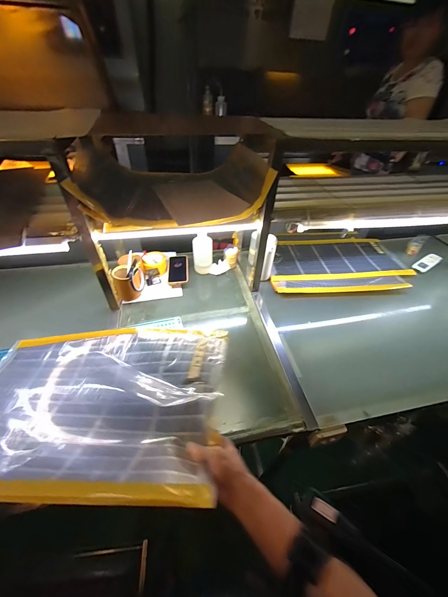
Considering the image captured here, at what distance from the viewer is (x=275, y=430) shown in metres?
0.61

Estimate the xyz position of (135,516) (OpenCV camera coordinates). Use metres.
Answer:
(-0.396, 0.978, 1.095)

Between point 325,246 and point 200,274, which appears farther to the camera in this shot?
point 325,246

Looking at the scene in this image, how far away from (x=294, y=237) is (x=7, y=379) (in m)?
1.25

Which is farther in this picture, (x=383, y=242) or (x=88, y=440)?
(x=383, y=242)

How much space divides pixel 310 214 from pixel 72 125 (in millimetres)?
740

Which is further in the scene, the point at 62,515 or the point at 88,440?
the point at 62,515

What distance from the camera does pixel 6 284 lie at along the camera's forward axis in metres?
0.94

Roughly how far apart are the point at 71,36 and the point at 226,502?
7.754 feet

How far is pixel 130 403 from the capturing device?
52.0cm

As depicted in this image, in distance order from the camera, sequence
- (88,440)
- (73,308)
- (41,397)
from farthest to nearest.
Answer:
(73,308) > (41,397) > (88,440)

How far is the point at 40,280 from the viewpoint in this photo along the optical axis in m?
1.00

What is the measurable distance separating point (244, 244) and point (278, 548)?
3.281ft

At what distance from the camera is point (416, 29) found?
136.0 cm

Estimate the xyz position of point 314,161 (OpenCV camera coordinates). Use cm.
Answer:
(91.1, -138.3, 244.9)

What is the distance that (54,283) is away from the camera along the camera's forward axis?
3.442 ft

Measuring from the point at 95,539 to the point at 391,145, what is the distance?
287.9 cm

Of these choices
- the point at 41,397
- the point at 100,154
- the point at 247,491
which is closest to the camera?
the point at 247,491

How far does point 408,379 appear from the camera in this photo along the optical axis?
76.4 cm

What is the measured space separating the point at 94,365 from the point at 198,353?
0.27m

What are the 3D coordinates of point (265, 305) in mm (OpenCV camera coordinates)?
(192, 31, 1117)

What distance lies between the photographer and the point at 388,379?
777 mm

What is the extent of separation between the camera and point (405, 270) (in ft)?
3.50
